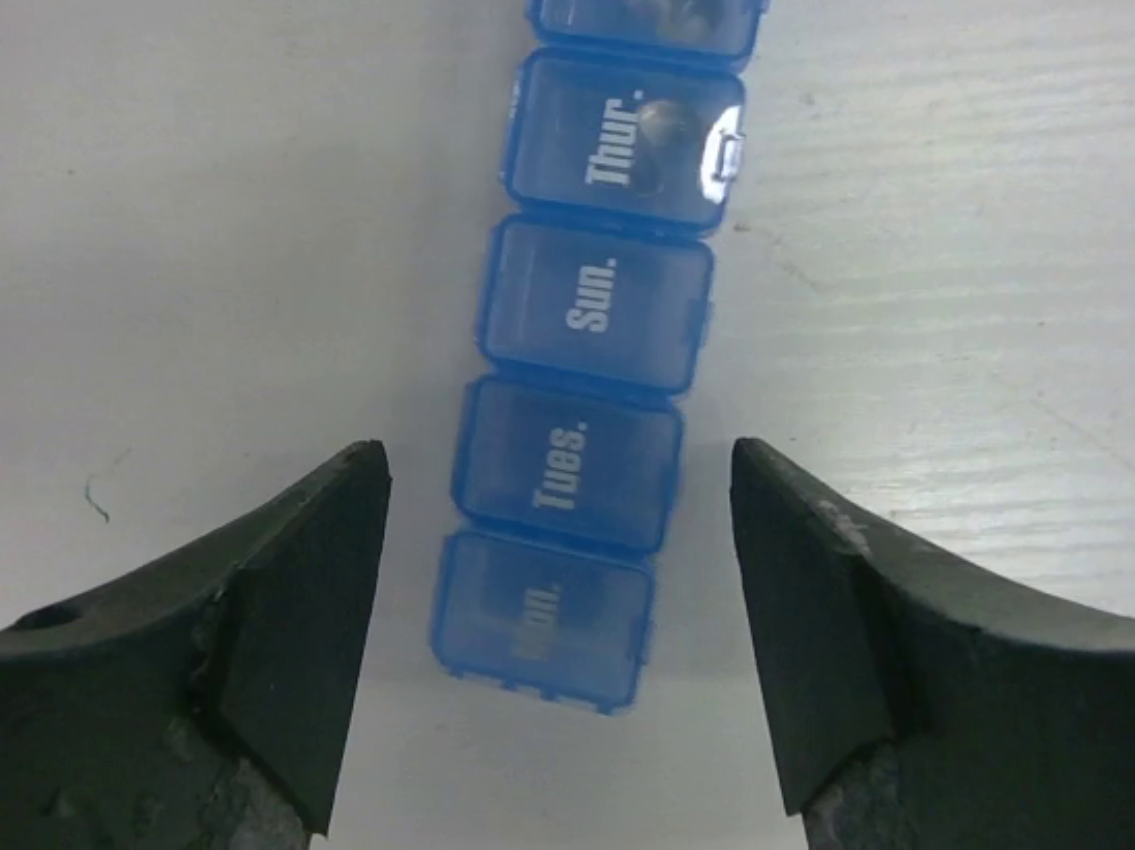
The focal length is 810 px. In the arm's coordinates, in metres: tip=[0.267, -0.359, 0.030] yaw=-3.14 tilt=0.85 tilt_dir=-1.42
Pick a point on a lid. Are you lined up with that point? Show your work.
Lid: pixel (548, 621)
Where the gripper would land if lowered vertically: (555, 456)
Offset right in the image ≈ 0.000 m
Offset up in the image ≈ -0.028 m
Image right, in the arm's axes = (cos(yaw), sin(yaw)) = (cos(-3.14), sin(-3.14)) = (-1.000, -0.002)
Image up, in the arm's axes = (-sin(yaw), cos(yaw)) = (0.002, -1.000)
Move = offset right * image right + offset up * image up = 0.000 * (-1.000, -0.002) + (-0.028) * (0.002, -1.000) = (0.000, 0.028) m
New position = tip + move = (0.267, -0.359) + (0.000, 0.028) = (0.267, -0.331) m
Length of the move = sqrt(0.000^2 + 0.028^2) = 0.028 m
Lined up (within 0.02 m)? 0.028 >= 0.02, so no
